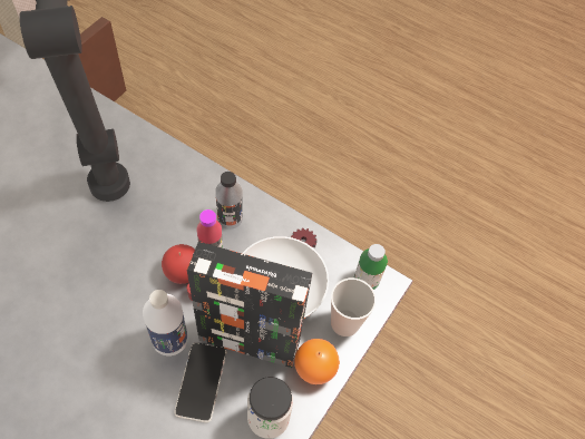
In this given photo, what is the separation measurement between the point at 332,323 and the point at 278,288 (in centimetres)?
29.8

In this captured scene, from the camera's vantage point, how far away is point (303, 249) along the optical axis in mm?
1292

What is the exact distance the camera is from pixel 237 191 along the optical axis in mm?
1267

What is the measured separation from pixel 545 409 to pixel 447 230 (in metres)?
0.67

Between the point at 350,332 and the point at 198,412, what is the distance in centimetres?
31.6

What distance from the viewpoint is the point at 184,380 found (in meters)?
1.17

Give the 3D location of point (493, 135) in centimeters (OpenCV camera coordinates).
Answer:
(78.7, -33.0, 256.8)

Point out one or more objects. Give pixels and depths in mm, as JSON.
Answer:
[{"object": "bottle", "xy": [165, 323], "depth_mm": 1088}, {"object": "box", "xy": [247, 303], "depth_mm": 1014}, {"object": "jar", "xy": [269, 407], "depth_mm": 1037}, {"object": "phone", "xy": [201, 382], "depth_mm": 1170}]

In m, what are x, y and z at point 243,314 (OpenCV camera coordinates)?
(-0.081, 0.157, 1.056)

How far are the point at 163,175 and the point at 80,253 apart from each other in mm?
251

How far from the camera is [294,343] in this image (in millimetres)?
1099

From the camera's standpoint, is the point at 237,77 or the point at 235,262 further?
the point at 237,77

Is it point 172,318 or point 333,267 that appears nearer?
point 172,318

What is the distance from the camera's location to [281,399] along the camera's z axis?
104.5 centimetres

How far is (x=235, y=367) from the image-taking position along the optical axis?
3.933ft

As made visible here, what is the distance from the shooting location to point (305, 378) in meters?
1.15

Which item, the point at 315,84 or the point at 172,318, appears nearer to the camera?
the point at 172,318

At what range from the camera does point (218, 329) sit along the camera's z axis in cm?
114.2
